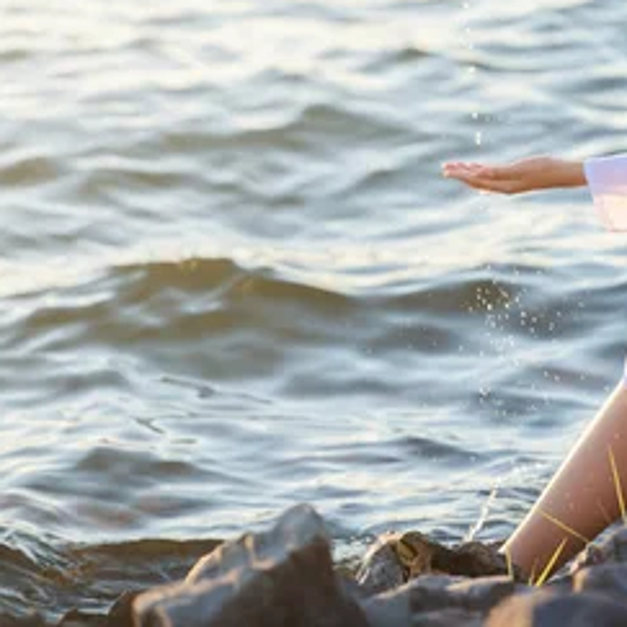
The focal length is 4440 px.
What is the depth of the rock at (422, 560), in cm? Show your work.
Edge pixels: (355, 577), (505, 556)
Actual size ≈ 39.6 cm
Size in the image = √((505 − 355)² + (577 − 556)²) = 151 px
Depth = focal length × actual size ÷ size in the image = 4440 × 39.6 ÷ 151 = 1164.4 cm
